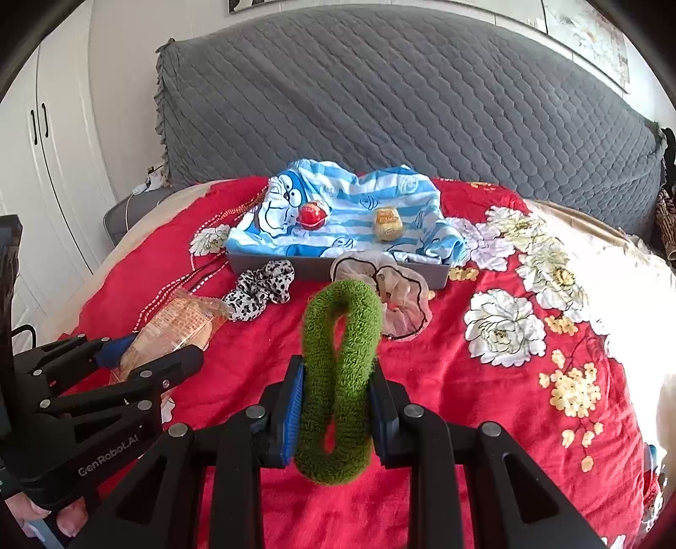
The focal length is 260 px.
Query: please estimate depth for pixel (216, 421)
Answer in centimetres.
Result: Approximately 20.2 centimetres
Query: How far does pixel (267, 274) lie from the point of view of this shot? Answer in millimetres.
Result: Approximately 302 millimetres
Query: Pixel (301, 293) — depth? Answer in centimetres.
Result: Approximately 31.8 centimetres
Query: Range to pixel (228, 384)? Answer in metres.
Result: Approximately 0.234 metres
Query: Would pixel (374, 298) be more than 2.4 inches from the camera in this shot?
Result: Yes
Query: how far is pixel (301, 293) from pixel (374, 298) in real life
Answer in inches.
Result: Approximately 8.2 inches
